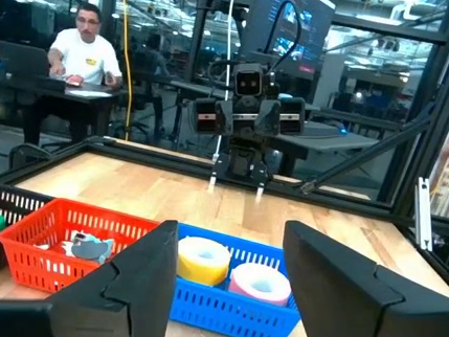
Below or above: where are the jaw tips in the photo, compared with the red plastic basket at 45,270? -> above
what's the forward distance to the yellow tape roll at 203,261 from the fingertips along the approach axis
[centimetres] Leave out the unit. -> 21.0
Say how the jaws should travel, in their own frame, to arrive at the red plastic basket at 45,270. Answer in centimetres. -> 15.9 to the left, 14.1 down and 17.8 forward
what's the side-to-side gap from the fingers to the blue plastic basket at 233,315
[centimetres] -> 2.2 to the right
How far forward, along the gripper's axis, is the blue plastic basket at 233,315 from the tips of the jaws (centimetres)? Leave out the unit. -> 15.6
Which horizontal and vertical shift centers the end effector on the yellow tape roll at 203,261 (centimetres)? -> 0.6 to the left and 15.1 down
